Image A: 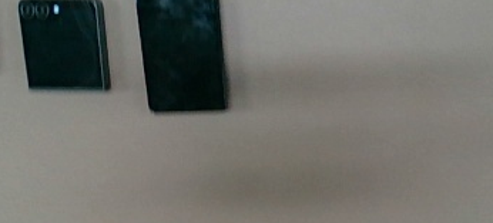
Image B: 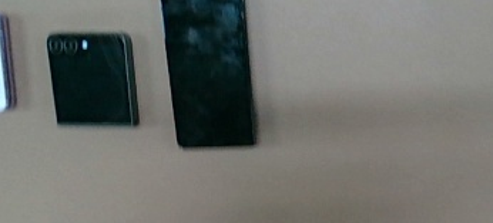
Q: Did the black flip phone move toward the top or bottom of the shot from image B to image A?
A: top
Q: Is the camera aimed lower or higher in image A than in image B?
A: lower
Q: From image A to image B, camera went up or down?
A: up
